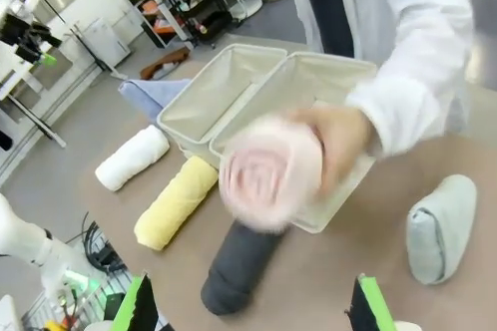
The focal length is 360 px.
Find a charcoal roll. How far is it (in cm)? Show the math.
Pixel: (238, 267)
Opposite edges: (216, 254), (261, 278)
Apparent size = √((261 - 216)² + (278 - 254)²) = 51 px
True size ≈ 8.5 cm
Depth = focal length · true size / apparent size = 360 · 8.5 / 51 = 60.0 cm
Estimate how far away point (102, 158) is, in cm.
111.7
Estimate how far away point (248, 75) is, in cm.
92.4
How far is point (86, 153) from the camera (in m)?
3.101
